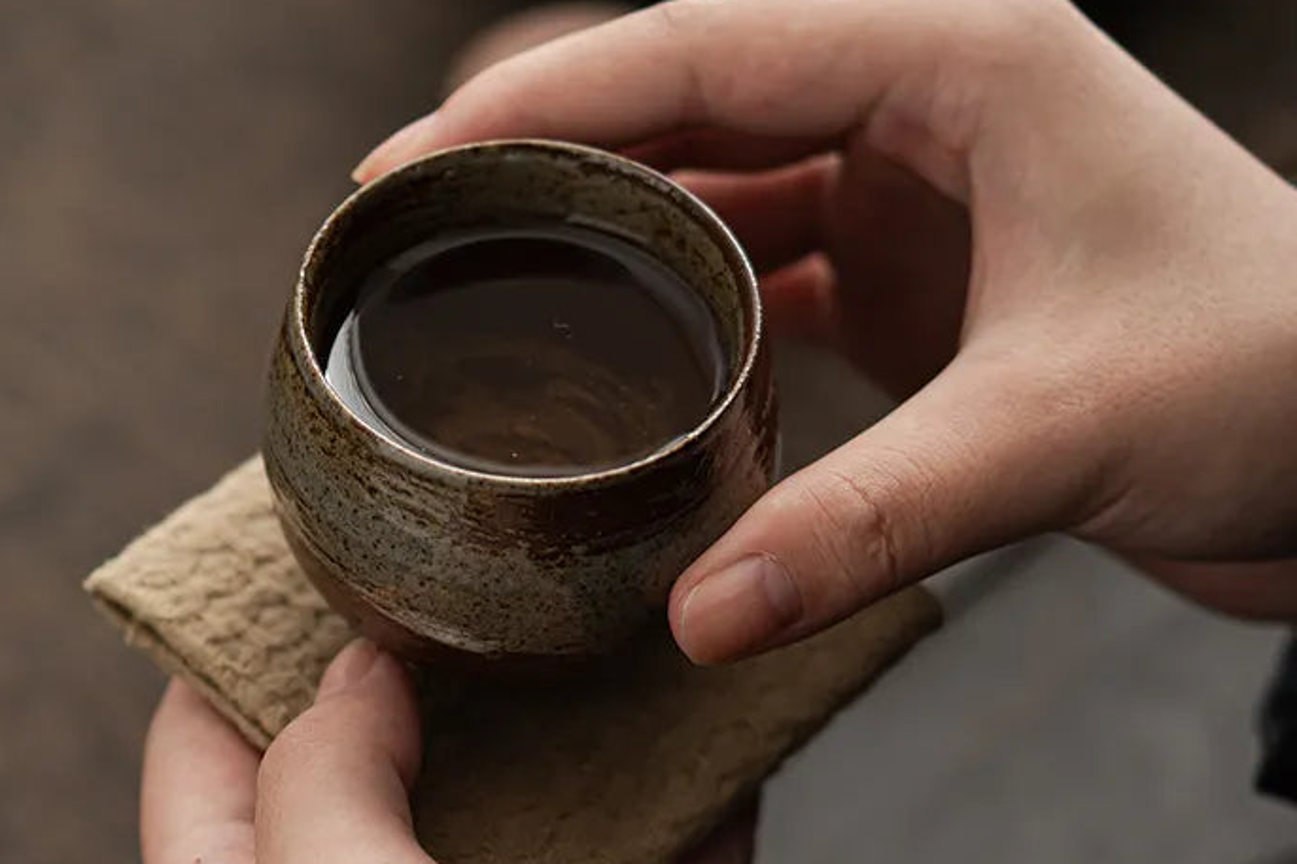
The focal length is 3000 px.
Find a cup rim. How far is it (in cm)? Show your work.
Location: (534, 481)
Edge pixels: (292, 318), (760, 322)
Size in the image = √((760 − 292)² + (322 − 318)²) = 468 px
True size ≈ 6.1 cm
Distance = focal length × true size / size in the image = 3000 × 6.1 / 468 = 39.1 cm
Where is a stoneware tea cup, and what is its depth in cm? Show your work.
Location: (505, 522)
Edge pixels: (426, 662), (607, 155)
Size in the image = √((607 − 426)² + (662 − 155)²) = 538 px
True size ≈ 7.1 cm
Distance = focal length × true size / size in the image = 3000 × 7.1 / 538 = 39.6 cm
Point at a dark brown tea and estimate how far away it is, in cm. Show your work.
Location: (528, 352)
Edge pixels: (331, 345), (725, 356)
Size in the image = √((725 − 331)² + (356 − 345)²) = 394 px
True size ≈ 5.6 cm
Distance = focal length × true size / size in the image = 3000 × 5.6 / 394 = 42.6 cm
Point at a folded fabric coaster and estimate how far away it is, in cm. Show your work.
Location: (501, 738)
Edge pixels: (86, 587), (766, 776)
Size in the image = √((766 − 86)² + (776 − 587)²) = 706 px
True size ≈ 10.3 cm
Distance = focal length × true size / size in the image = 3000 × 10.3 / 706 = 43.8 cm
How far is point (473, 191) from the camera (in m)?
0.423
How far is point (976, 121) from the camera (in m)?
0.451
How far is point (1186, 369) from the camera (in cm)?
42.6
